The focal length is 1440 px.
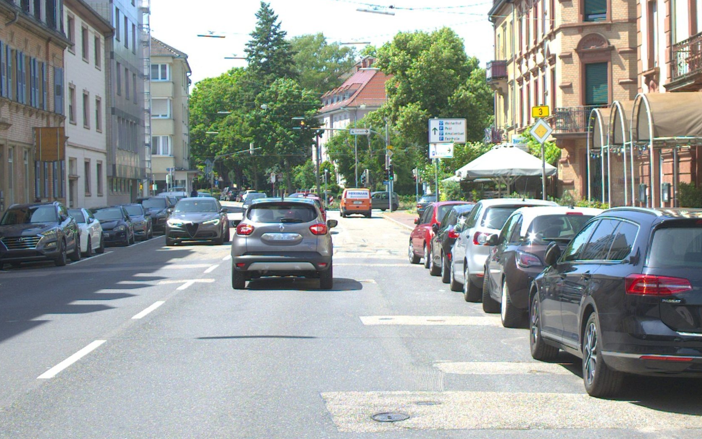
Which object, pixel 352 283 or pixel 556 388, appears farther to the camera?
pixel 352 283

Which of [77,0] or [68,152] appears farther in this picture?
[77,0]

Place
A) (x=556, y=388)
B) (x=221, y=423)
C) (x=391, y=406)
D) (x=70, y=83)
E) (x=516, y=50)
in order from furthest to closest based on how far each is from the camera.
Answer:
(x=516, y=50) > (x=70, y=83) > (x=556, y=388) > (x=391, y=406) > (x=221, y=423)

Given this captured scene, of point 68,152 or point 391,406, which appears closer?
point 391,406

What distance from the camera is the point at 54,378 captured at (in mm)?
12261

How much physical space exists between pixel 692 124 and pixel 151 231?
97.0ft

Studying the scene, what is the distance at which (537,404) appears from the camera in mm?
10881

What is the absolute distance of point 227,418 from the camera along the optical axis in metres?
9.96

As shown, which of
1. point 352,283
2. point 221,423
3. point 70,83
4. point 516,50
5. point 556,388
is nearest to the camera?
point 221,423

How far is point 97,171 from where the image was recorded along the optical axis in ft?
211

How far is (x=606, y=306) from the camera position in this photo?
33.8ft

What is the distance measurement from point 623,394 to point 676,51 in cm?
2898

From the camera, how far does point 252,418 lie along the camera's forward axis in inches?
393

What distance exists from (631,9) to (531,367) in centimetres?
4310

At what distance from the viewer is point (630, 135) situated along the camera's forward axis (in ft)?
110

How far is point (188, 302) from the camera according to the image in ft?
69.8

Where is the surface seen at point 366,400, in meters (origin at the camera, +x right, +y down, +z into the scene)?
(0.12, 1.37, 11.02)

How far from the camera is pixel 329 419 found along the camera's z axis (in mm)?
10004

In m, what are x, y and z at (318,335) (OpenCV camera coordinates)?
(-0.37, 1.30, 16.33)

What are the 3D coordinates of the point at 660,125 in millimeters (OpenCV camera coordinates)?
(6591, -1999, 30825)

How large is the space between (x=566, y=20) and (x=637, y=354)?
49698mm

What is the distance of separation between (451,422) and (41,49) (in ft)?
147

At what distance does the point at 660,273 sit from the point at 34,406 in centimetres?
464
